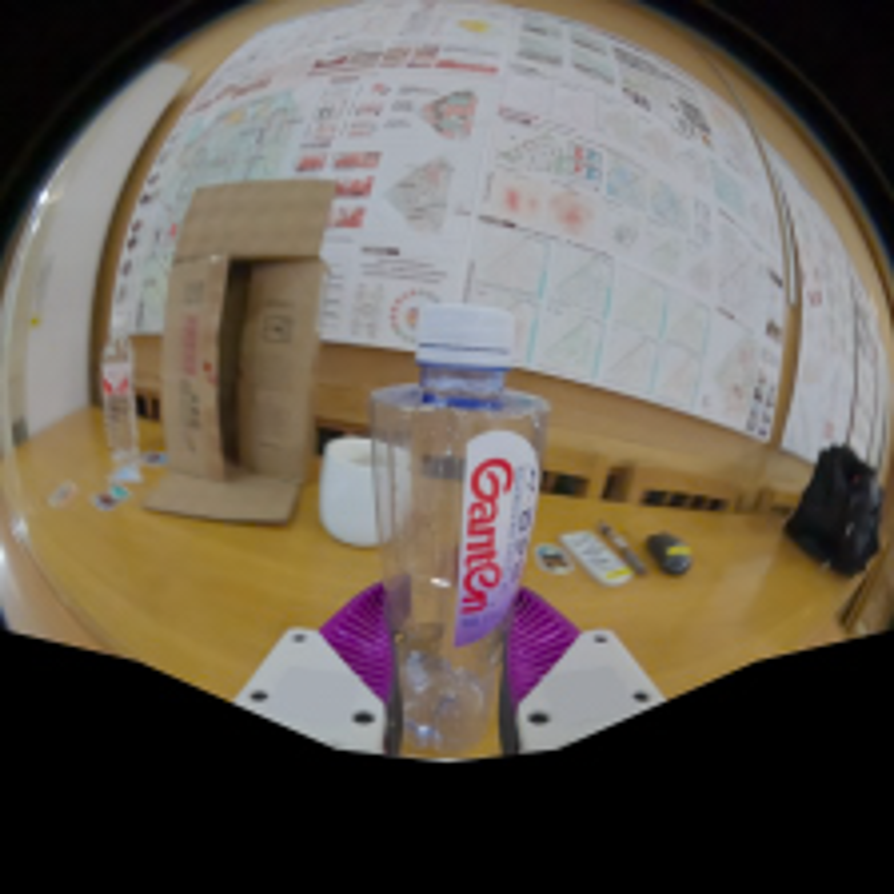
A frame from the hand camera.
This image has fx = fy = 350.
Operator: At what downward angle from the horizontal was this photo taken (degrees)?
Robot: 19°
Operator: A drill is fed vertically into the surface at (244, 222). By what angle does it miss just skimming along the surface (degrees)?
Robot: 2°
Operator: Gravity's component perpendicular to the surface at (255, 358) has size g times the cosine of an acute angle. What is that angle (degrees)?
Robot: 90°
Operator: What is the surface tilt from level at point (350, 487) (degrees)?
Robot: 86°
